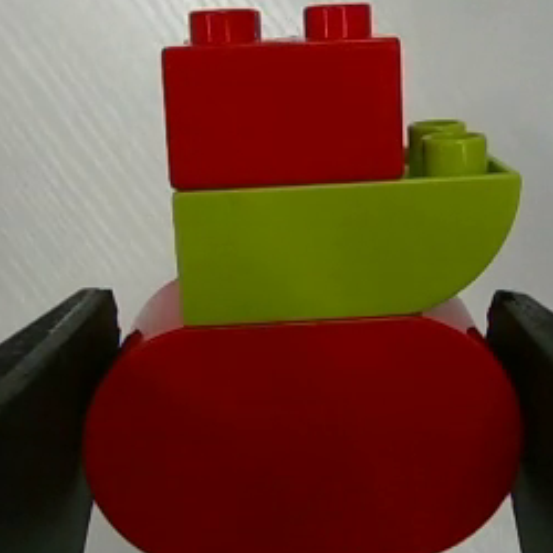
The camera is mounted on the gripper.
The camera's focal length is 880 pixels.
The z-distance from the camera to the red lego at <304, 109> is 4.5 inches.
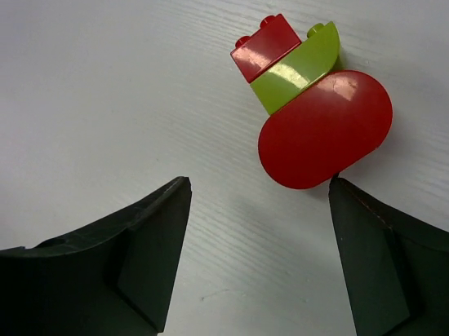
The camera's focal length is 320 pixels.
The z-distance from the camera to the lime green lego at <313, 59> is 5.7 inches.
